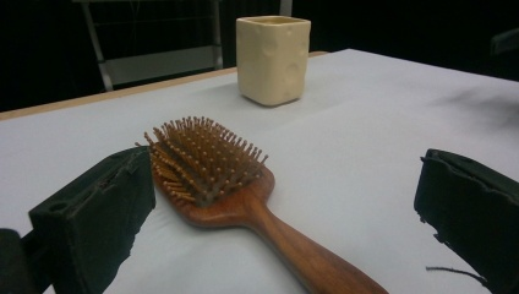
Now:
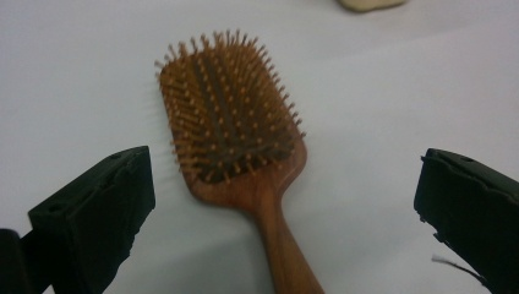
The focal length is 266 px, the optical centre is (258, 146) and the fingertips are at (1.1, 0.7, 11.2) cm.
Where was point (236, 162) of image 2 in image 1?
[220, 187]
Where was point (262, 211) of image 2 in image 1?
[255, 212]
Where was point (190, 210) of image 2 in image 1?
[188, 240]
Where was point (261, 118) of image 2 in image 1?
[227, 156]
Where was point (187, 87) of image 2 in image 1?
[159, 154]
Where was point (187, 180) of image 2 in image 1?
[183, 211]
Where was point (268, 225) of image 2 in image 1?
[264, 221]
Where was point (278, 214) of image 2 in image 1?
[269, 211]
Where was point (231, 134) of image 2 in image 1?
[208, 167]
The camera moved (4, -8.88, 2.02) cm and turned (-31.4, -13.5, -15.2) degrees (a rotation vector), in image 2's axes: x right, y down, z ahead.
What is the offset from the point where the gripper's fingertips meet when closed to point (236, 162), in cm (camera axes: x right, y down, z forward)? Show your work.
Match in image 1: (220, 187)
Lens distortion: small
Corrected for the turn = (220, 187) rotated by (31.4, 13.5, 15.2) degrees = (294, 33)
Disparity in y = 33 − 162 = -129 px
Pixels from centre = 33 − 146 = -113 px
Depth = (focal length × move down − pixels from centre × move ahead) ÷ disparity = (266 × (-8.88) − (-113) × 2.02) ÷ (-129) = (-2362.08 − (-228.26)) ÷ (-129) = -2133.82 ÷ (-129) = 16.5 cm
Right of the camera = (x − centre x) × depth ÷ focal length = (236 − 258) × 16.5 ÷ 266 = -1.4 cm
Down from the camera = (y − centre y) × depth ÷ focal length = (162 − 146) × 16.5 ÷ 266 = 1.0 cm
Offset = (right, down, depth) − fingertips = (-1.4, 1.0, 16.5) − (1.1, 0.7, 11.2) = (-2.5, 0.3, 5.3) cm
Would closing now pinch that exact spot? no
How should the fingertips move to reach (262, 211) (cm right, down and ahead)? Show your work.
Match in image 1: (255, 212)
Lens distortion: small
Corrected for the turn = (255, 212) rotated by (31.4, 13.5, 15.2) degrees = (322, 69)
Disparity in y = 69 − 211 = -142 px
Pixels from centre = 69 − 146 = -77 px
Depth = (focal length × move down − pixels from centre × move ahead) ÷ disparity = (266 × (-8.88) − (-77) × 2.02) ÷ (-142) = (-2362.08 − (-155.54)) ÷ (-142) = -2206.54 ÷ (-142) = 15.5 cm
Right of the camera = (x − centre x) × depth ÷ focal length = (262 − 258) × 15.5 ÷ 266 = 0.2 cm
Down from the camera = (y − centre y) × depth ÷ focal length = (211 − 146) × 15.5 ÷ 266 = 3.8 cm
Offset = (right, down, depth) − fingertips = (0.2, 3.8, 15.5) − (1.1, 0.7, 11.2) = (-0.9, 3.1, 4.3) cm
Would closing now pinch that exact spot? no
